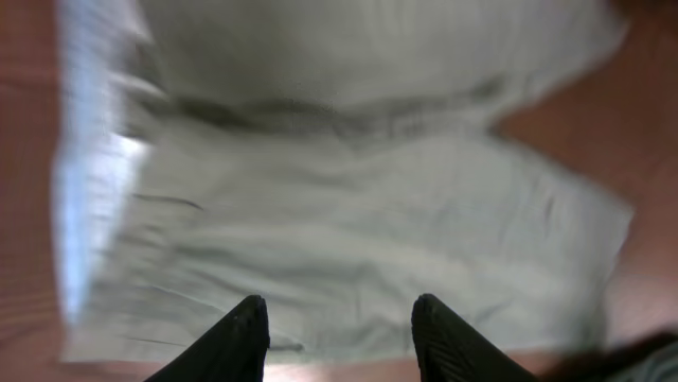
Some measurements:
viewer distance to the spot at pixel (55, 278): 26.7 cm.
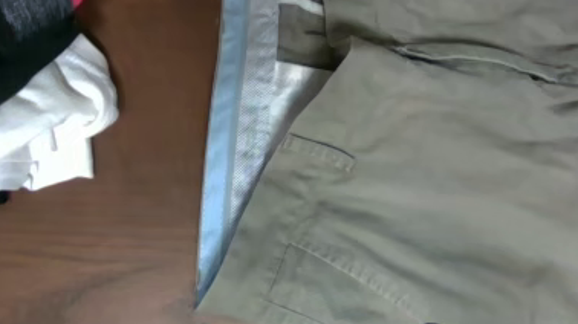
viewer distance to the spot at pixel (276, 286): 34.0 cm.
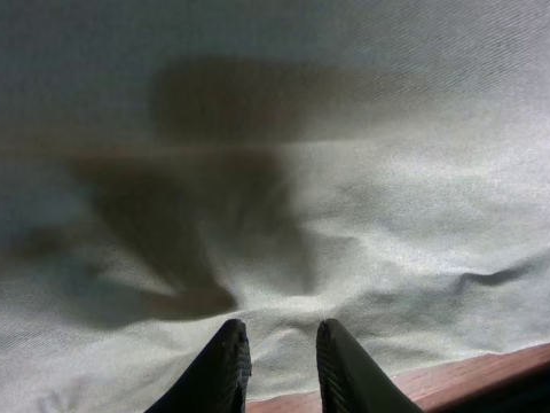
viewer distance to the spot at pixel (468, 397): 18.7 cm.
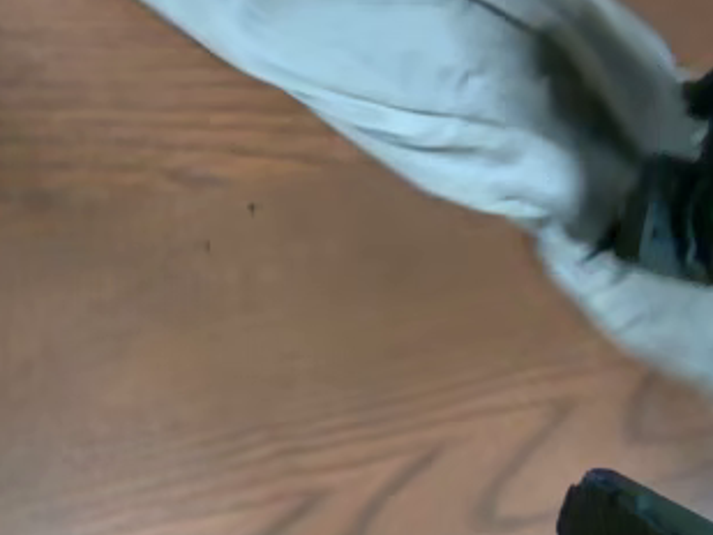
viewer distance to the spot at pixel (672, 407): 57.5 cm.
